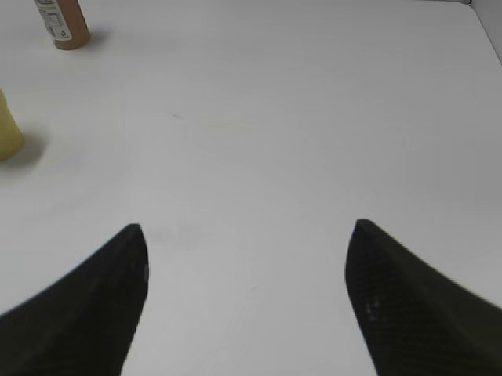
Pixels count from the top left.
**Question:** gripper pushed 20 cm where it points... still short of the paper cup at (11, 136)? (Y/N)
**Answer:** Y

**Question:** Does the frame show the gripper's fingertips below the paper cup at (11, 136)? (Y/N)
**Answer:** Y

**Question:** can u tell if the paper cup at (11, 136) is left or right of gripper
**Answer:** left

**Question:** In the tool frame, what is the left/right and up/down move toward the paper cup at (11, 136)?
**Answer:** 24.5 cm to the left / 6.1 cm down

